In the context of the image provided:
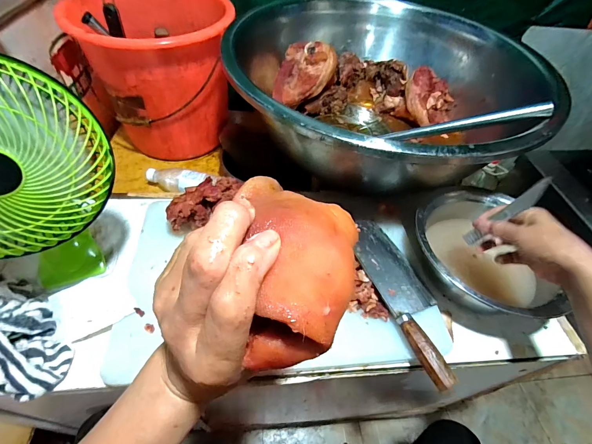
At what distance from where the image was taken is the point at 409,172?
0.562 m

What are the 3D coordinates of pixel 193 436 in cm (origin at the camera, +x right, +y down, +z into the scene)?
(-30.7, 63.9, 89.7)

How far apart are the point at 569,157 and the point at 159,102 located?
1.506m

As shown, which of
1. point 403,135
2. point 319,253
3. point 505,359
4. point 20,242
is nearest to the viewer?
point 319,253

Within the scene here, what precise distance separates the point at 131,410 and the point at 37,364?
0.296 meters

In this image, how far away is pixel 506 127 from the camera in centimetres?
65.4

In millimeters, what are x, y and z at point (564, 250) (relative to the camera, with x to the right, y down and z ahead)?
(311, 32, 348)

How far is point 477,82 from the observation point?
0.765 meters

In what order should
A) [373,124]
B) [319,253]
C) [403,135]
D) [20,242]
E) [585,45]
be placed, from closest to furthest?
[319,253], [20,242], [403,135], [373,124], [585,45]

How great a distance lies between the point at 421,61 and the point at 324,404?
3.566ft

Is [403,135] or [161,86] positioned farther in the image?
[161,86]

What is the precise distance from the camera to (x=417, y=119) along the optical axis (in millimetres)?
757

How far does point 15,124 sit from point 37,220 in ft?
0.357

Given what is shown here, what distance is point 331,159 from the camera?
1.939ft

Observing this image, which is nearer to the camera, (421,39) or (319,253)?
(319,253)

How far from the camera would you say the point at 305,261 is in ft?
0.497

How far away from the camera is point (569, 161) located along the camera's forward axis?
3.939ft

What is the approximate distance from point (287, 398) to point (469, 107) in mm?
1007

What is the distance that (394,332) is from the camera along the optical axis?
1.479 feet

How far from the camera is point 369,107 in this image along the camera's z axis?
33.10 inches

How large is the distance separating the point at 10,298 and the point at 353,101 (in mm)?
852

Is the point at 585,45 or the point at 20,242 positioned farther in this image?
the point at 585,45

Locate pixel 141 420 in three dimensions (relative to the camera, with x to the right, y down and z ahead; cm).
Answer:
(-10.2, 13.1, 19.8)
